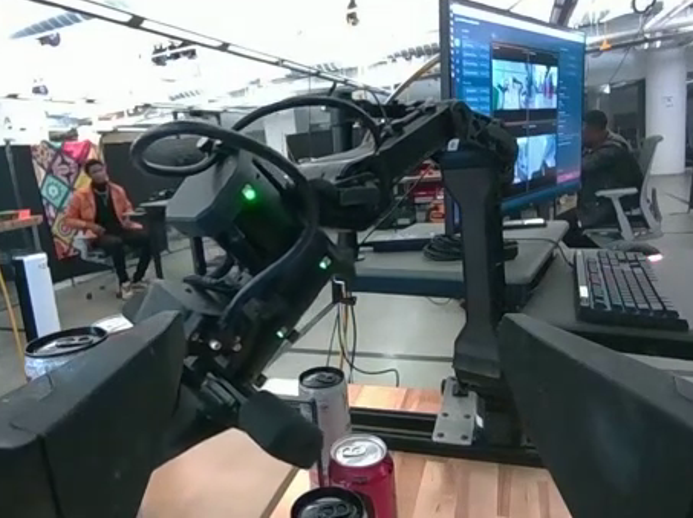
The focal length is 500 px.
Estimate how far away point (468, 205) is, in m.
0.571
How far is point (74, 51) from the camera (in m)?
5.199
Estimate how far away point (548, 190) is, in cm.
125.4
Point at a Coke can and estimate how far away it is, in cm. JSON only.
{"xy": [322, 387], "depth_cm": 55.4}
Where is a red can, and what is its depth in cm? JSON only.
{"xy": [360, 469], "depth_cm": 45.5}
